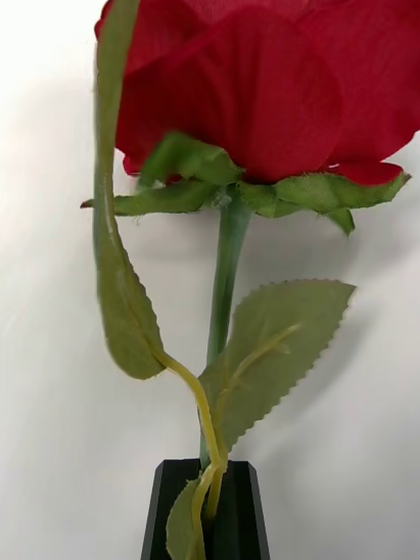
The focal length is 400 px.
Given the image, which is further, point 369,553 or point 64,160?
point 64,160

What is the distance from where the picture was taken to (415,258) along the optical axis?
0.142 m

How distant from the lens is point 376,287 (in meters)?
0.140

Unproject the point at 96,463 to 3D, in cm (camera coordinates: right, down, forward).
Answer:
(-3.6, 5.8, 12.7)

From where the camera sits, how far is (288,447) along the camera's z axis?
13.0cm

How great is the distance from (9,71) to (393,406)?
195 millimetres

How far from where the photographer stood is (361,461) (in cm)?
12.8

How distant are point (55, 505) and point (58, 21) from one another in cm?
18.8

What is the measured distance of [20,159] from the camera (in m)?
0.153

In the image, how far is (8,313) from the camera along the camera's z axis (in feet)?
0.456

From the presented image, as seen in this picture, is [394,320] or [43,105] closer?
[394,320]

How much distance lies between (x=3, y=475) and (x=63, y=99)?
0.140 m

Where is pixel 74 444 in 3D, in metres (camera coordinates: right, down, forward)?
(-0.044, 0.053, 0.129)

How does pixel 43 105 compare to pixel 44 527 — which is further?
pixel 43 105

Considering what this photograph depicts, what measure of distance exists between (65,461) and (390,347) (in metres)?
0.113

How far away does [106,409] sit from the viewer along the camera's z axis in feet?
0.433

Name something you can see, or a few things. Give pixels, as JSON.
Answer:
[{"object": "bloom", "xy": [274, 66]}]

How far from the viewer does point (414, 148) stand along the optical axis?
0.507 ft
